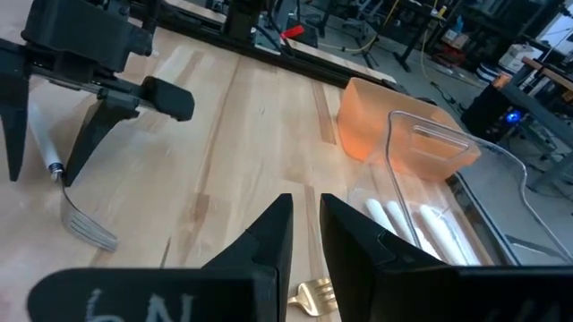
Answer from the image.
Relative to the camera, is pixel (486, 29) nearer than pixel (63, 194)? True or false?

False.

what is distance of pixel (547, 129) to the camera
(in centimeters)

282.3cm.

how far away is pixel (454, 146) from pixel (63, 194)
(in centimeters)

42.5cm.

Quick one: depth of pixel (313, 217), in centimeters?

29.7cm.

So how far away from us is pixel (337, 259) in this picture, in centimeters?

8.5cm.

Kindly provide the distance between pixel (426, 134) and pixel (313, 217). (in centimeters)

16.1cm.

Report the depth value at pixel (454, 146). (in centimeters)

37.8cm.

